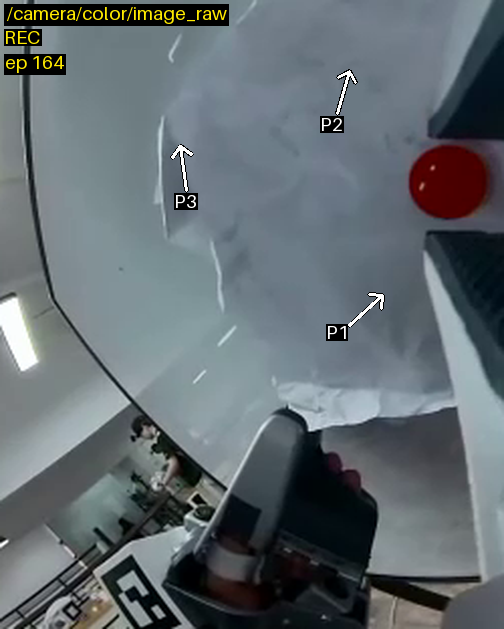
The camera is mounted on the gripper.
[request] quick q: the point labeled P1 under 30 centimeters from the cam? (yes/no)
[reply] yes
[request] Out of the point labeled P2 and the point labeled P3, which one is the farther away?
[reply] the point labeled P3
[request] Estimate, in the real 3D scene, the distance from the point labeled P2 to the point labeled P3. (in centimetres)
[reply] 10.1 centimeters
